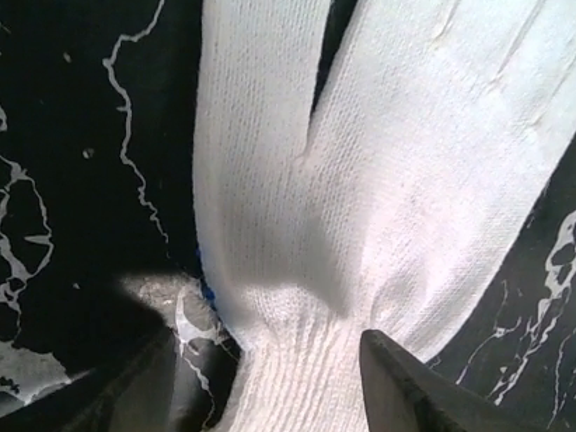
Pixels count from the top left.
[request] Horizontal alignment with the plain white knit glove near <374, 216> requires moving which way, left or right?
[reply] Going by the photo, right.
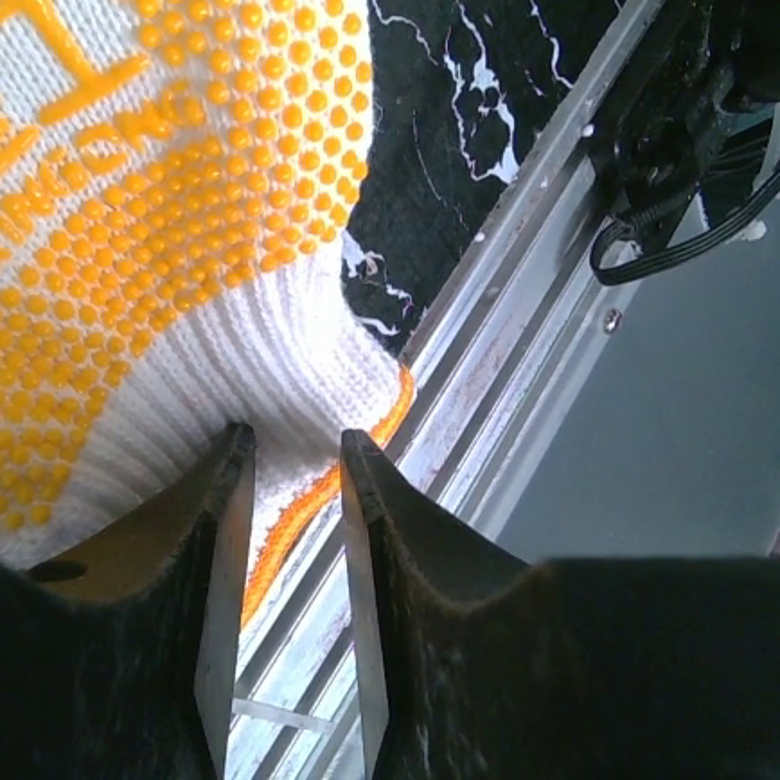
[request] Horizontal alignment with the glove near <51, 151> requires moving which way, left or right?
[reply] Going by the photo, left.
